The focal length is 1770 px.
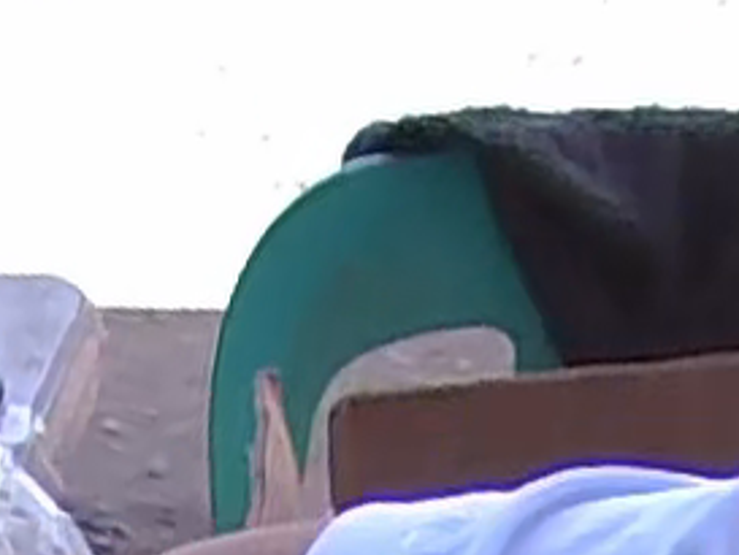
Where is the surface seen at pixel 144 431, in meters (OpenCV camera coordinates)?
(-0.277, 0.190, 2.168)

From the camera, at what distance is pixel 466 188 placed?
33.46 inches

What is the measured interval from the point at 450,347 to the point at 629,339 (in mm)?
106

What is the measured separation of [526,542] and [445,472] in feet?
1.574

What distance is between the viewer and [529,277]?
0.865m

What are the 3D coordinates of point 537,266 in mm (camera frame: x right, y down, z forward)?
(81, -5, 870)

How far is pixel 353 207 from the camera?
83.1 centimetres

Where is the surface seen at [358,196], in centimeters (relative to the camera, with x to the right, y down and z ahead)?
(-0.5, -3.7, 82.9)

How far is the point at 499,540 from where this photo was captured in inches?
9.79

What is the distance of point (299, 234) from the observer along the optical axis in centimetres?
82.8

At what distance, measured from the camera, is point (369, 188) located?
829 mm

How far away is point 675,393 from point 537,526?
0.458 m

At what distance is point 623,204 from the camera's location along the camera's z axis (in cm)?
85.9

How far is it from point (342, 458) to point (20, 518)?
0.424 ft

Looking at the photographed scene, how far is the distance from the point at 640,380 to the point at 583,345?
7.99 inches

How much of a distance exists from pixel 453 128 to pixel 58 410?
232 millimetres

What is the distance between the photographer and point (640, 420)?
707mm

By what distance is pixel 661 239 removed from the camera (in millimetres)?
871
